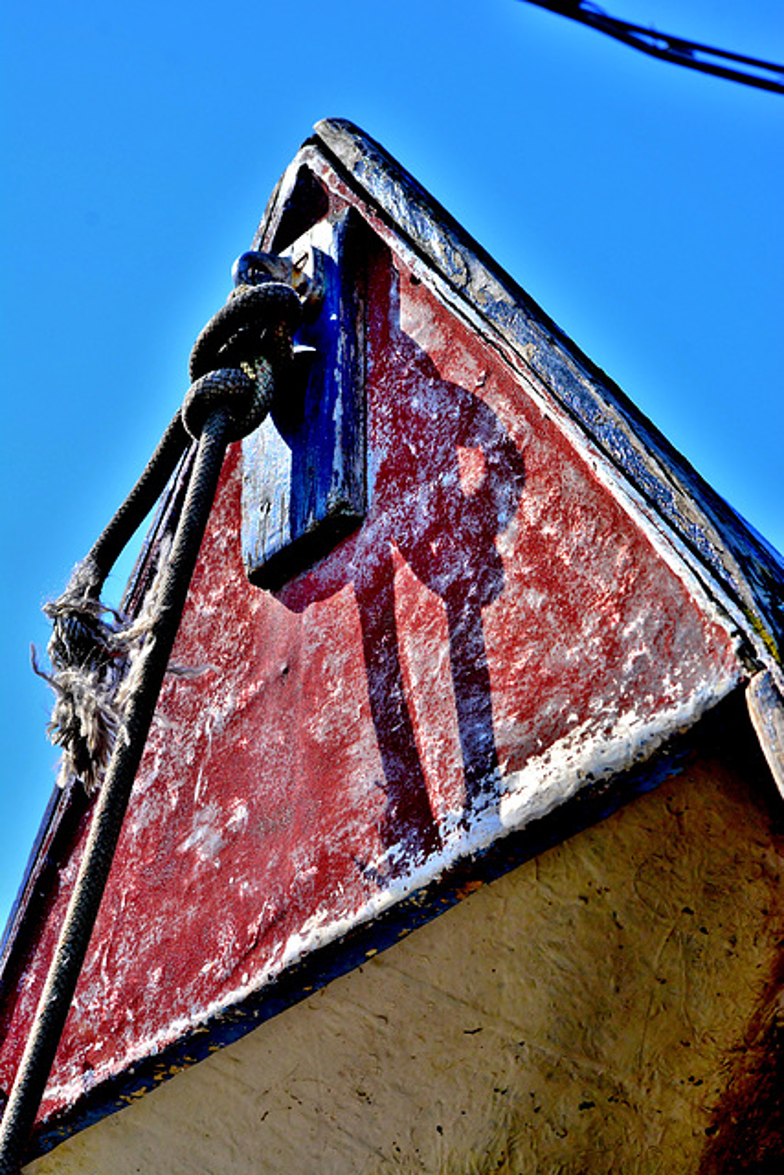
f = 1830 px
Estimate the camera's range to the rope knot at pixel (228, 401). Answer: 124.3 centimeters
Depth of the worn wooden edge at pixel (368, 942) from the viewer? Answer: 107.5 centimeters
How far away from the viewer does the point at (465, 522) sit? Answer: 116.0 centimeters
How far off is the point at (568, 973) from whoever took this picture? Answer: 108.3 centimeters
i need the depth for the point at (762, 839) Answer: 102.0 centimeters
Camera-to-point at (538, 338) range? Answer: 115.3 centimeters
